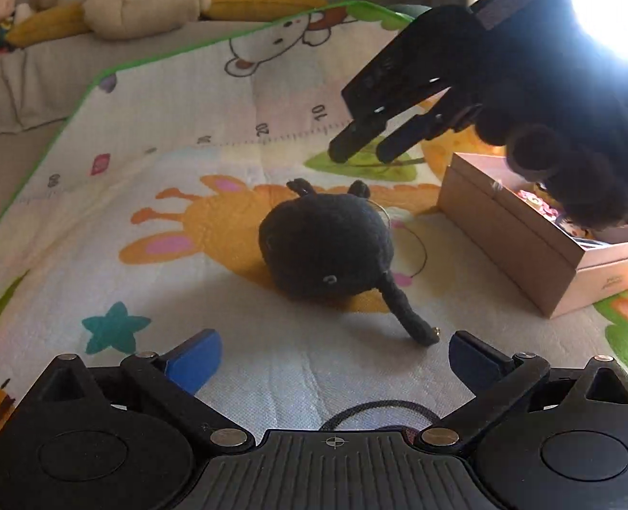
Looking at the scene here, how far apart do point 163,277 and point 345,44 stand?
1.732 feet

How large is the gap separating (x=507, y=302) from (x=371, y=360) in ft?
0.454

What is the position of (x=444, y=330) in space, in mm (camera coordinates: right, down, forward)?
(90, 53, 235)

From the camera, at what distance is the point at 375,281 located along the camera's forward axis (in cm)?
23.0

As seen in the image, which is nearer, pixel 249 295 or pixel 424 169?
pixel 249 295

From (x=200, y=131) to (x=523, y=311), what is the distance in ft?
1.850

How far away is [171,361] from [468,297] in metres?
0.235

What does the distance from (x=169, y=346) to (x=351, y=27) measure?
62.1 centimetres

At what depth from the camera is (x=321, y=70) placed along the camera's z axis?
1.861ft

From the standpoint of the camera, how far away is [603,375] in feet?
0.234

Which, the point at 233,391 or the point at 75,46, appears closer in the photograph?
the point at 233,391

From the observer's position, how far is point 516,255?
0.284 meters

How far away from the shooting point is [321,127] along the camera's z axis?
21.85 inches

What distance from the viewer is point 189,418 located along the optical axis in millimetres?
69

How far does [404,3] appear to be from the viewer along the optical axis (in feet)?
3.065

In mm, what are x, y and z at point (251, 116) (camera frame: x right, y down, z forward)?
(-110, -240, 590)

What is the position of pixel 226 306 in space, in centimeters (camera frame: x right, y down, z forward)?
(-5.7, 3.3, 23.0)

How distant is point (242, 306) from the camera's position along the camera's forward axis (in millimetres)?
233

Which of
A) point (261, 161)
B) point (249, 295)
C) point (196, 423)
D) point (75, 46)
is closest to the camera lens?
point (196, 423)

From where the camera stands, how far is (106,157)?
0.561 metres

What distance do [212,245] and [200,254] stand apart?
15mm

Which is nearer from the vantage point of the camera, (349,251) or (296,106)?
(349,251)

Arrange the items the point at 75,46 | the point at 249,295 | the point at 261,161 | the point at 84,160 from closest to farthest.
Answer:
1. the point at 249,295
2. the point at 261,161
3. the point at 84,160
4. the point at 75,46
